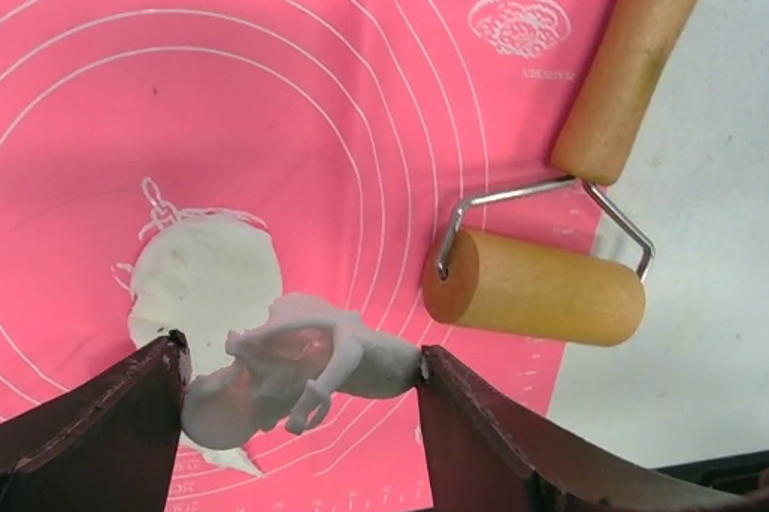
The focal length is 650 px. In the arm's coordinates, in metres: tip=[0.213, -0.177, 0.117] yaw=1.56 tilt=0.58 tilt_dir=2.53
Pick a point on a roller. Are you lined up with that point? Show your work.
Roller: pixel (512, 285)
Spot straight below the gripper: (299, 355)
Gap right in the image ≈ 0.109 m
Gap up in the image ≈ -0.028 m (measured in the arm's xy plane; from this camera angle, the point appears above the landing spot)
Image right, in the arm's axes = (cos(yaw), sin(yaw)) = (cos(1.56), sin(1.56)) = (0.011, 1.000)
Image up, in the arm's axes = (-sin(yaw), cos(yaw)) = (-1.000, 0.011)
Move = gap right * image right + gap up * image up = 0.109 * (0.011, 1.000) + (-0.028) * (-1.000, 0.011) = (0.029, 0.109) m
Goal = tip + move = (0.213, -0.177) + (0.029, 0.109) = (0.242, -0.068) m
Distance to move = sqrt(0.029^2 + 0.109^2) = 0.113 m
Lined up (within 0.02 m)? 0.113 >= 0.02, so no
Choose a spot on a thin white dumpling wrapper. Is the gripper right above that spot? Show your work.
Thin white dumpling wrapper: pixel (205, 285)
Spot straight below the gripper: (299, 355)
Gap right in the image ≈ -0.005 m
Gap up in the image ≈ -0.026 m (measured in the arm's xy plane; from this camera angle, the point appears above the landing spot)
Image right, in the arm's axes = (cos(yaw), sin(yaw)) = (cos(1.56), sin(1.56)) = (0.011, 1.000)
Image up, in the arm's axes = (-sin(yaw), cos(yaw)) = (-1.000, 0.011)
Move = gap right * image right + gap up * image up = -0.005 * (0.011, 1.000) + (-0.026) * (-1.000, 0.011) = (0.026, -0.005) m
Goal = tip + move = (0.213, -0.177) + (0.026, -0.005) = (0.239, -0.182) m
Distance to move = sqrt(0.026^2 + (-0.005)^2) = 0.026 m
Lined up (within 0.02 m)? 0.026 >= 0.02, so no
